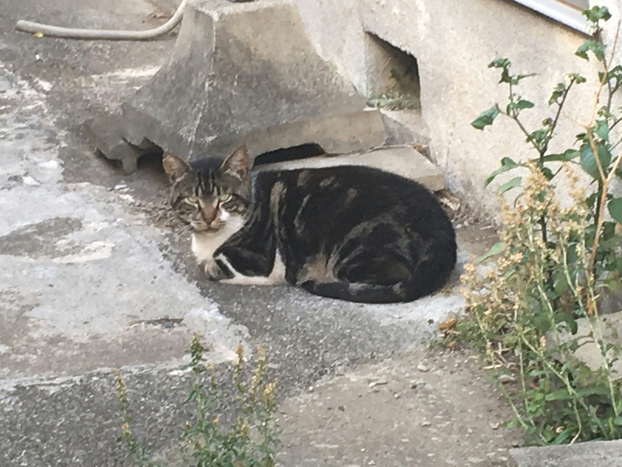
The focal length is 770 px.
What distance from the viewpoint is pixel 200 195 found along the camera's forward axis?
136 inches

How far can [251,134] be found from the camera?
405 centimetres

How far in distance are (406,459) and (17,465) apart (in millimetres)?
1140

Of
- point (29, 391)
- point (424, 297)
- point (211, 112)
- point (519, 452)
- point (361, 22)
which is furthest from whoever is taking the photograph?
point (361, 22)

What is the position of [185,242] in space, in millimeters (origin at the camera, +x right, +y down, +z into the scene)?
(-635, 47, 3916)

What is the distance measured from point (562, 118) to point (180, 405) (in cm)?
198

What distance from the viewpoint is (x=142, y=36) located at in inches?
264

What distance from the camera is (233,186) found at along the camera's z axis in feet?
11.5

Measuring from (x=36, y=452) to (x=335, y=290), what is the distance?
1.38 m

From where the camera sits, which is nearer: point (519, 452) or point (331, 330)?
point (519, 452)

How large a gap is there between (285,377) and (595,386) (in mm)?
1051

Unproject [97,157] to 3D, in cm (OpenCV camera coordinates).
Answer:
(-137, -49, 493)

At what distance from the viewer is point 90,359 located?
2852mm

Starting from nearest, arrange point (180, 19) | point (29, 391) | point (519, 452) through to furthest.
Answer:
point (519, 452) → point (29, 391) → point (180, 19)

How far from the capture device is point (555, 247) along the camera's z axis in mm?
2541

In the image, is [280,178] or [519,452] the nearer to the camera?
[519,452]

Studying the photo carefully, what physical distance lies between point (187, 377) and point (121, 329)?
0.52 m

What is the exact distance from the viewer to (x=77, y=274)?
3.55 meters

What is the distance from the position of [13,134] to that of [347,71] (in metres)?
2.30

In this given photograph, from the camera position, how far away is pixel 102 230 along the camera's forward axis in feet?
13.1

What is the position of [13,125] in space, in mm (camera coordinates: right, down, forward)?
(-2054, -743, 5324)

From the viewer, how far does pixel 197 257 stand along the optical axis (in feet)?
11.9

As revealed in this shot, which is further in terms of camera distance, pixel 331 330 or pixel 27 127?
pixel 27 127
